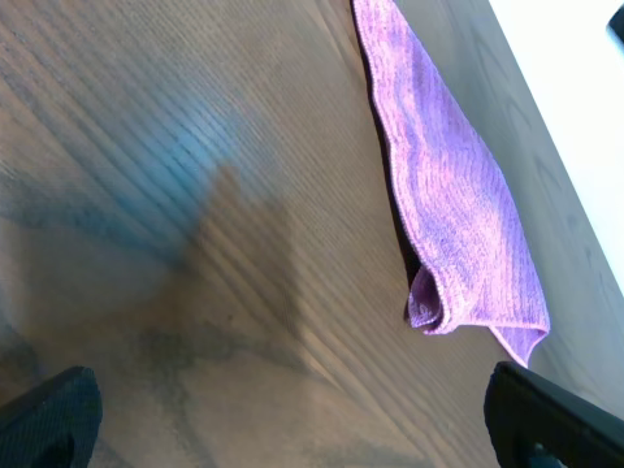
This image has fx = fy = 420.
As for pixel 200,138 and pixel 98,310, the farther away is pixel 200,138.
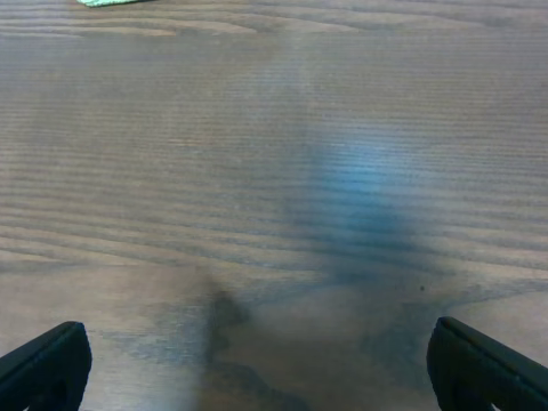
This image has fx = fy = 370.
As for pixel 434,316 and pixel 151,72, the farther away is pixel 151,72.
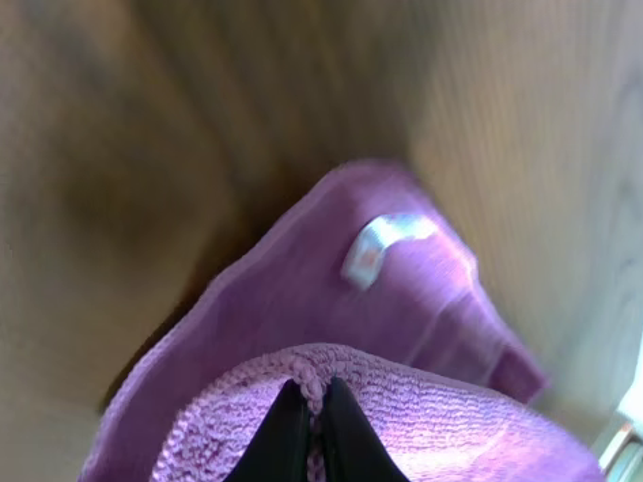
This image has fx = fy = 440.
As for pixel 388,56 and pixel 496,287, the farther away is pixel 496,287.
